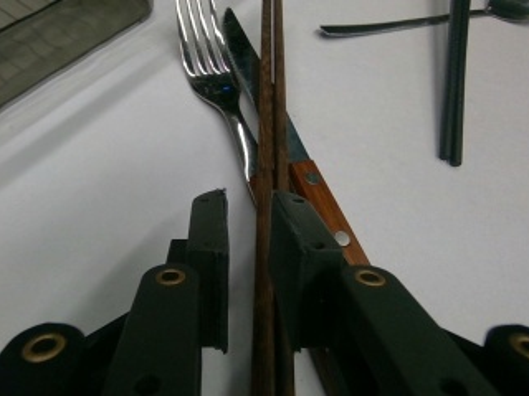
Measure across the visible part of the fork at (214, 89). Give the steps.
True span ≈ 2.0 cm
Edges: (197, 94), (236, 83)
Span in pixels = √((236 - 197)² + (94 - 83)²) = 41 px
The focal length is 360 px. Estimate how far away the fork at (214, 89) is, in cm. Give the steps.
Depth = focal length × true span / span in pixels = 360 × 2.0 / 41 = 17.6 cm
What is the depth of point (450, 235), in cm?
15.2
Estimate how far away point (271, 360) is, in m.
0.093
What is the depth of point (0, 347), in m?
0.112
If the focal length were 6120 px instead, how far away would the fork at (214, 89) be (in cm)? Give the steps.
Depth = focal length × true span / span in pixels = 6120 × 2.0 / 41 = 298.5 cm
